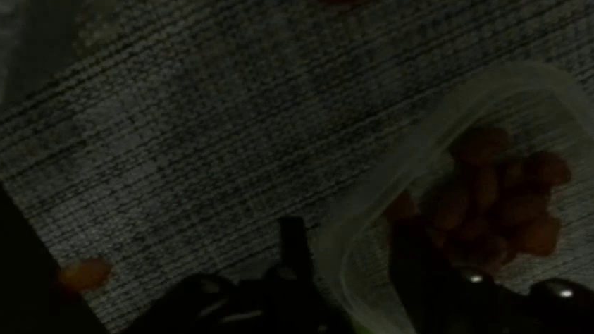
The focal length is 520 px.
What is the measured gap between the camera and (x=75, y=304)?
0.179 meters

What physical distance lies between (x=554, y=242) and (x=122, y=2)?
16.3cm

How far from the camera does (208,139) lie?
0.545 feet

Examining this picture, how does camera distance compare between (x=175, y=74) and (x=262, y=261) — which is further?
(x=262, y=261)

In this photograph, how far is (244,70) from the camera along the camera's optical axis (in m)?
0.160

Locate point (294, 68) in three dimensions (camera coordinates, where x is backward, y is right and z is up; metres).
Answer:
(-0.163, -0.001, 0.030)

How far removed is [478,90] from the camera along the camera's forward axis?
0.576ft

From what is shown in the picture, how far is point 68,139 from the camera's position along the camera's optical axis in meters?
0.157

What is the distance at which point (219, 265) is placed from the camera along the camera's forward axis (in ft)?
0.601

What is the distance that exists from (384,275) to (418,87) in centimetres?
7.0

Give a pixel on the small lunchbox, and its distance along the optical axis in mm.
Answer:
(590, 225), 204 mm

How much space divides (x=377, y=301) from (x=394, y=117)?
0.070 metres

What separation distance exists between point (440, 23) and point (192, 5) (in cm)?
7.6

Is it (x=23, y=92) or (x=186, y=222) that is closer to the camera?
(x=23, y=92)

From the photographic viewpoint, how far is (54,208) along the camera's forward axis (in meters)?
0.164

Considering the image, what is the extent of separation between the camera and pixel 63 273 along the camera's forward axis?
0.569ft

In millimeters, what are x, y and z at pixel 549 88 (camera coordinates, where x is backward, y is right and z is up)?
(-180, 83, 26)

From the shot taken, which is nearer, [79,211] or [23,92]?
[23,92]
